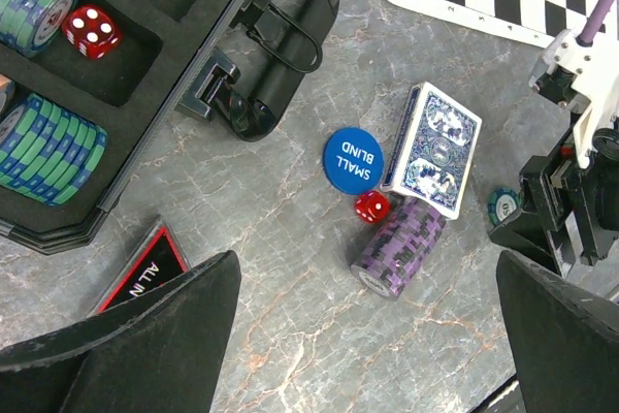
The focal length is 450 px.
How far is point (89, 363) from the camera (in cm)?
7.0
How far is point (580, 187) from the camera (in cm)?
28.8
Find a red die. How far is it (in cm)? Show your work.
Pixel: (91, 30)
Opposite edges: (77, 46), (107, 15)
Apparent size = √((107 - 77)² + (46 - 15)²) = 43 px
Real size ≈ 2.0 cm
Distance = focal length · real size / apparent size = 450 · 2.0 / 43 = 20.9 cm
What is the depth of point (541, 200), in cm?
29.4
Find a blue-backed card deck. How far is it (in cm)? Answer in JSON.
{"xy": [431, 159], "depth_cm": 34.2}
